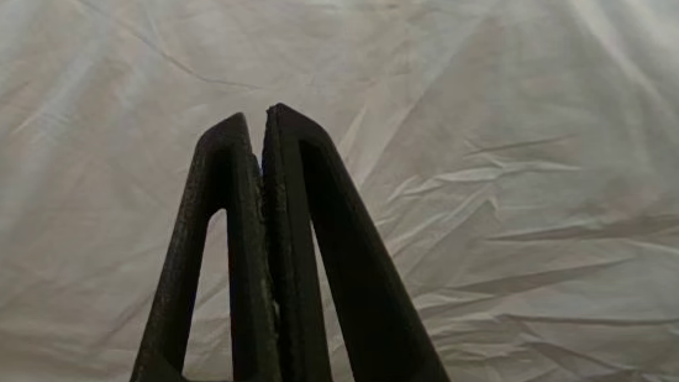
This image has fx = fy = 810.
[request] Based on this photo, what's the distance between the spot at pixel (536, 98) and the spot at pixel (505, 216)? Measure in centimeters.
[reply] They're about 7.5 cm apart.
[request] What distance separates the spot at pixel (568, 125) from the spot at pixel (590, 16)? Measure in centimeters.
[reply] That's roughly 5.8 cm.
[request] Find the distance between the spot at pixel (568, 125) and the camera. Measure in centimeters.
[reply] I'd say 45.5 cm.
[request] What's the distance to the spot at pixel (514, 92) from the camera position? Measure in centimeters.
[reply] 45.0 cm.
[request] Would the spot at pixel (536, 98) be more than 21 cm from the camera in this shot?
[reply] yes
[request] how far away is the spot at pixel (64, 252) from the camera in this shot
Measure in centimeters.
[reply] That's 47.7 cm.
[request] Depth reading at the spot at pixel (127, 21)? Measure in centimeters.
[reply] It's roughly 42.6 cm from the lens.
